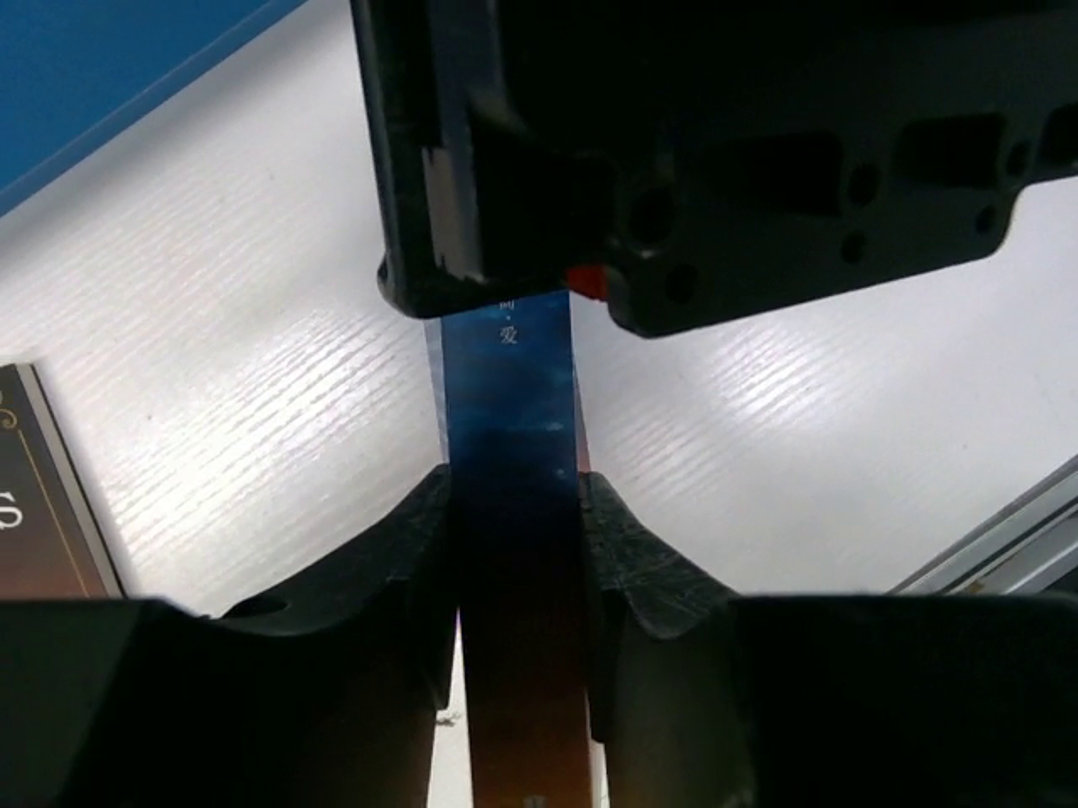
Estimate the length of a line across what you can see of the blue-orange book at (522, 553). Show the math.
Real size: about 1.8 cm
Endpoints: (456, 557), (579, 551)
Size in pixels = sqrt((579 - 456)^2 + (557 - 551)^2) = 123 px
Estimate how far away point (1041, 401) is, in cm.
28.0
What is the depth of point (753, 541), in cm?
27.5
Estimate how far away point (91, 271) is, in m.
0.24
